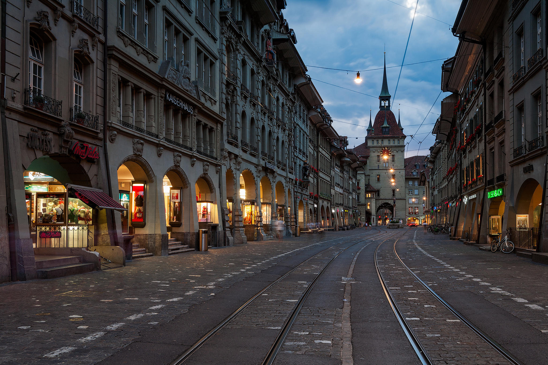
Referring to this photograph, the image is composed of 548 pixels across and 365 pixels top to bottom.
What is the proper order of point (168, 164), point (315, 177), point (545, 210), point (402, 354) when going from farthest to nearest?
point (315, 177), point (168, 164), point (545, 210), point (402, 354)

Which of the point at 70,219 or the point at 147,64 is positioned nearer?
the point at 70,219

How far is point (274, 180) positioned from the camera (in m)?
44.1

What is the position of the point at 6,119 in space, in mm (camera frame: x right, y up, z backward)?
(-6824, 1605, -12688)

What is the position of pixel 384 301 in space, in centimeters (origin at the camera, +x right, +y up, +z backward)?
(216, -233, -973)

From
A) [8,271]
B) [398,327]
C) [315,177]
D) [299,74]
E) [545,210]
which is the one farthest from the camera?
[315,177]

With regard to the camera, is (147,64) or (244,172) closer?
(147,64)

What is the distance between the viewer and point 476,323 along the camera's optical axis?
762 centimetres

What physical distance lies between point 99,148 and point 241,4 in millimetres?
22027

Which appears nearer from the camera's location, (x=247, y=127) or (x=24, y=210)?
(x=24, y=210)

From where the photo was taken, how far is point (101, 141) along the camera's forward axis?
57.6 feet

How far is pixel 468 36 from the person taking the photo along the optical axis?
32406mm

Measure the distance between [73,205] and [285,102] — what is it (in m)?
34.8

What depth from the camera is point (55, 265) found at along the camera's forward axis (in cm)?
1374

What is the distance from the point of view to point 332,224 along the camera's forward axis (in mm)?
78812

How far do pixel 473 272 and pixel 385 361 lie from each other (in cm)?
1036

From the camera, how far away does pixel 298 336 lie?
689 cm

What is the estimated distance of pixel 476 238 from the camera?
105 feet

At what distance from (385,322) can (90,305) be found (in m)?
5.22

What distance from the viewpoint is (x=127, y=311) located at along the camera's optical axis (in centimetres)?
859

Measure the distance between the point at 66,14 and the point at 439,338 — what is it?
1418cm

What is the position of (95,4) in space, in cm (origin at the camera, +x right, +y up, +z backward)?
(-622, 620, -1730)

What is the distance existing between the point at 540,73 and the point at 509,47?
4785mm
